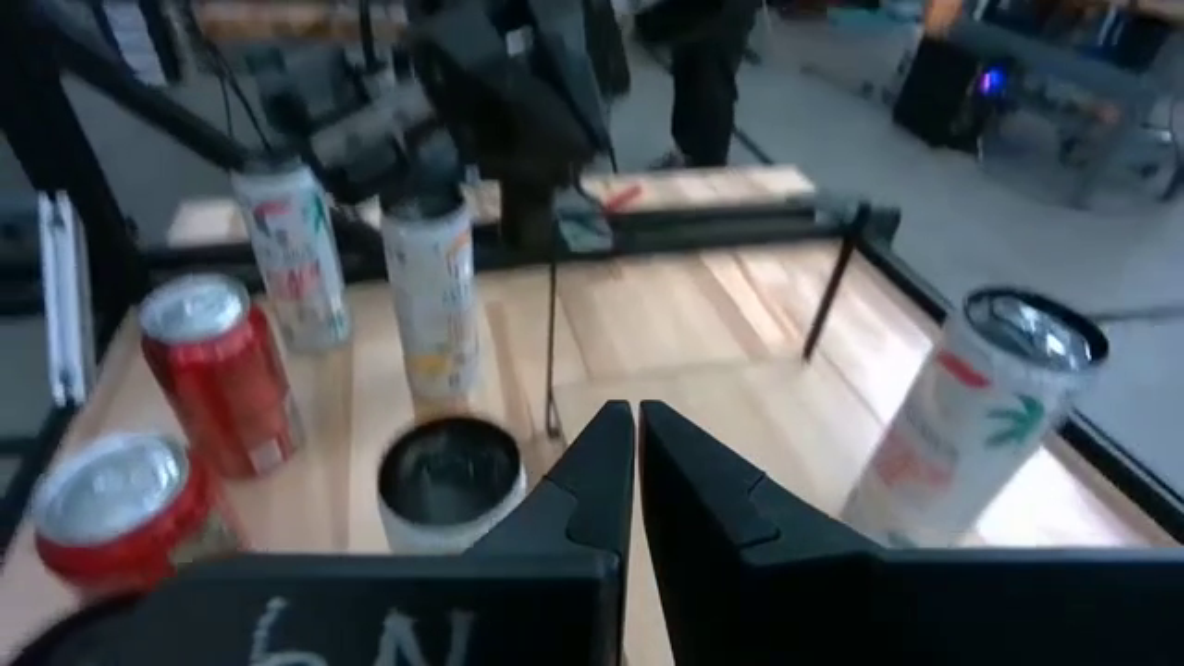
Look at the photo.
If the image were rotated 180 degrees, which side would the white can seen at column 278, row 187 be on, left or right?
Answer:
right
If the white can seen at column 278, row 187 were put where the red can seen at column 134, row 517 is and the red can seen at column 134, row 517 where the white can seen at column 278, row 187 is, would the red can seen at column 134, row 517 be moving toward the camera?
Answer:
no
